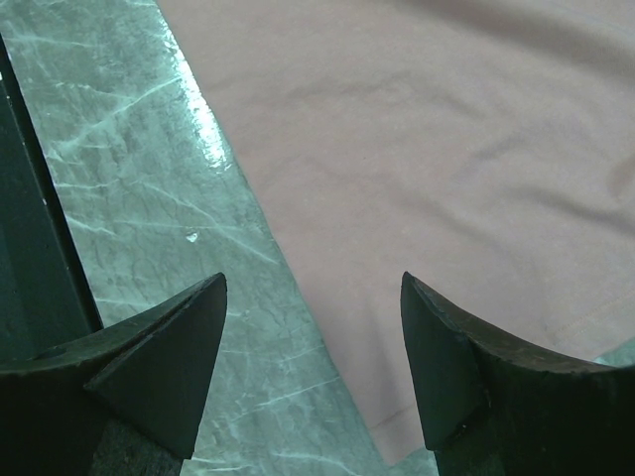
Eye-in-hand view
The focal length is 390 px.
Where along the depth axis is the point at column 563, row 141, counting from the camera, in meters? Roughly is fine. I'd say 0.23 m.
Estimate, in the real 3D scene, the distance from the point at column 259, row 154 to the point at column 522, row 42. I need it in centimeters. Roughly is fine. Somewhere around 17 cm.
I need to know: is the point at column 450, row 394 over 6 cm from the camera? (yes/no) yes
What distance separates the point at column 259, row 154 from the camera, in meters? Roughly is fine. 0.23 m.
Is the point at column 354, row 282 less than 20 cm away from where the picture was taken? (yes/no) no
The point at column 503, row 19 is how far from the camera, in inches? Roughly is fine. About 9 in.
